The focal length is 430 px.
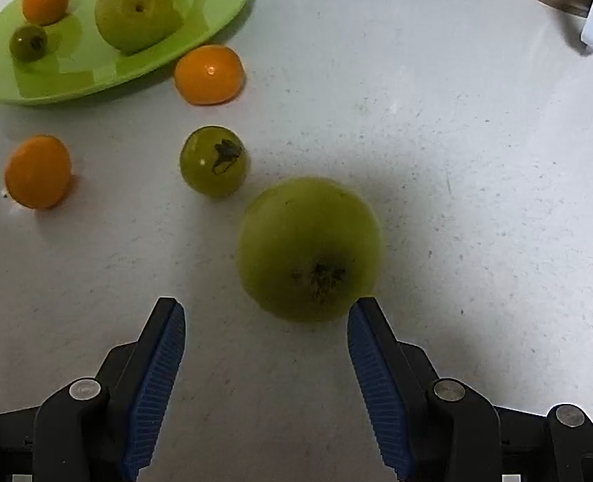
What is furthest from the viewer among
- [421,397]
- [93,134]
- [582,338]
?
[93,134]

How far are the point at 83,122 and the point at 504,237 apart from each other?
0.740 ft

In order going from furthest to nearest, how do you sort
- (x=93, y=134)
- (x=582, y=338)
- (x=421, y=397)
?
1. (x=93, y=134)
2. (x=582, y=338)
3. (x=421, y=397)

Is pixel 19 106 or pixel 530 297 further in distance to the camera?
pixel 19 106

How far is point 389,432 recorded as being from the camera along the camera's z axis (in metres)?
0.080

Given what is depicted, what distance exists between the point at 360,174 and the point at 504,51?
15.6 centimetres

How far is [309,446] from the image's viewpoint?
137 millimetres

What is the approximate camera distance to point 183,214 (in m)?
0.183

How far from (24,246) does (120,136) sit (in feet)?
0.252

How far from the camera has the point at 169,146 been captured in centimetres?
20.3

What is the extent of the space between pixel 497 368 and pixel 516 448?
0.282ft

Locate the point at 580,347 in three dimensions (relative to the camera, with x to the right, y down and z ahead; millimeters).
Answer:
(119, 48, 148)

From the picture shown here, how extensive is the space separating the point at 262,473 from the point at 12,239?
15.5 cm

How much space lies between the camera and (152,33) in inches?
8.61

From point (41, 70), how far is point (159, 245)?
17.0 cm

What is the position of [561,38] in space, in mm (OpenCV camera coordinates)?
(208, -147, 259)

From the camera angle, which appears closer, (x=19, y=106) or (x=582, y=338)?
(x=582, y=338)

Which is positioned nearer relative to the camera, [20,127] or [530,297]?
[530,297]

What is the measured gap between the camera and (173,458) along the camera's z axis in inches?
5.24

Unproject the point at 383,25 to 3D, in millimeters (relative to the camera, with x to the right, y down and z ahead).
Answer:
(60, -141, 256)

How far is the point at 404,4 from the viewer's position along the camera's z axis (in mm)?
271

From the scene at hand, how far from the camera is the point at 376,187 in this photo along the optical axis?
18.9cm

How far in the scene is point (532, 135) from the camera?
20.6 cm
